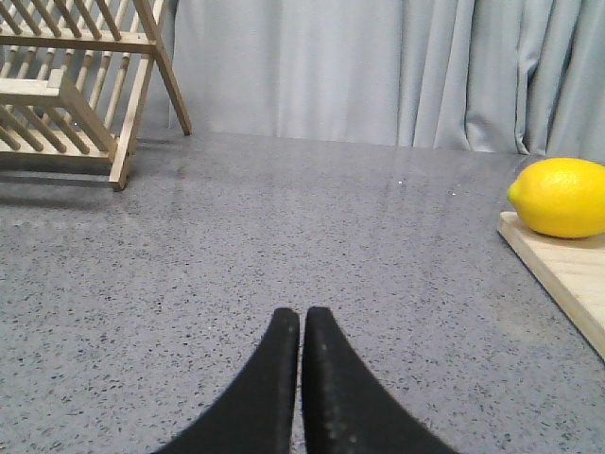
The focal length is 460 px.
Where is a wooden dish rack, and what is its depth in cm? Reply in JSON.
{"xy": [68, 134], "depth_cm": 43.4}
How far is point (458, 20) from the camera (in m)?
0.673
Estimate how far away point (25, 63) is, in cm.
56.4
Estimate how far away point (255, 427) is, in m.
0.064
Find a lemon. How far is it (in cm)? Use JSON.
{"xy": [558, 196], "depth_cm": 35.5}
